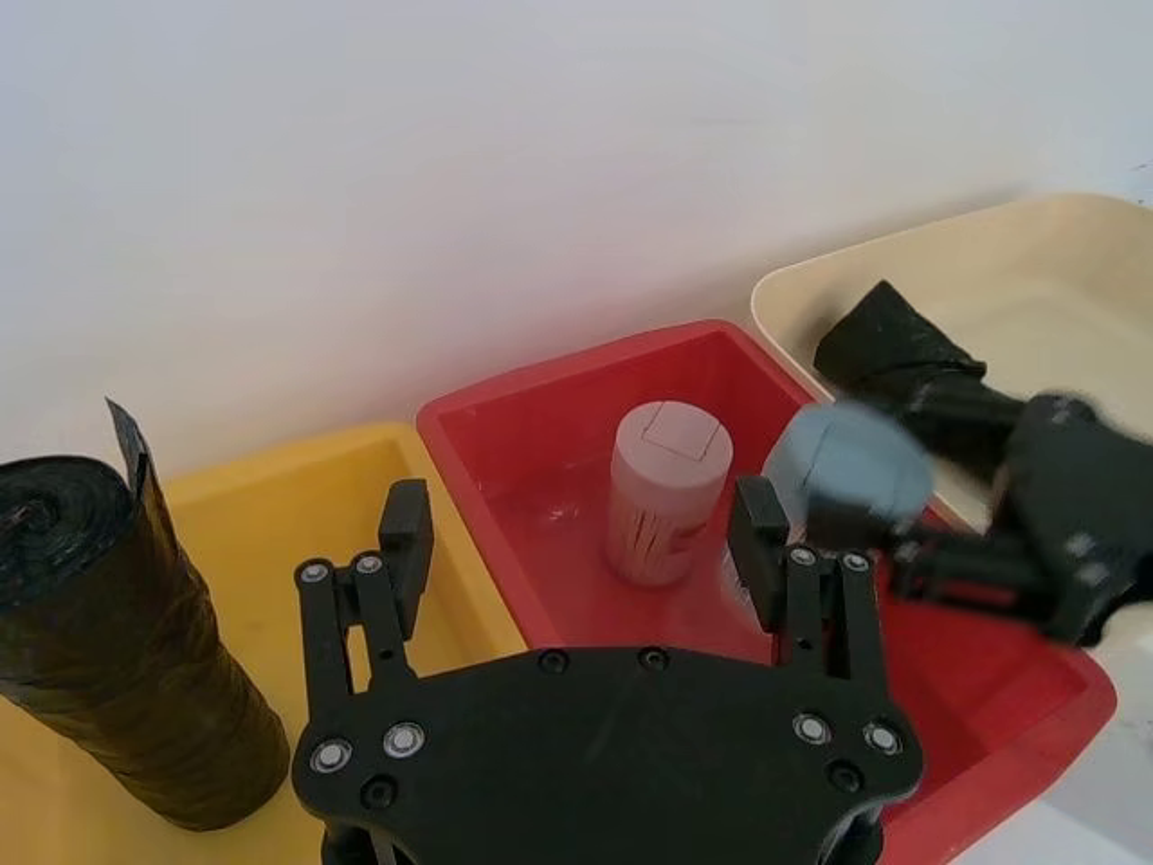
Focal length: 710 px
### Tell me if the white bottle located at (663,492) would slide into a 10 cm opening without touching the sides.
Yep.

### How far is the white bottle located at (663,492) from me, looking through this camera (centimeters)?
About 29.7 cm.

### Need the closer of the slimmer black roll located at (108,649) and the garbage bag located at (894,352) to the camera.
The slimmer black roll.

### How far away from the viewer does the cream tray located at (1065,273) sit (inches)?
About 22.9 in.

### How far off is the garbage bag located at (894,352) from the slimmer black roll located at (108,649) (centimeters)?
About 43.0 cm.

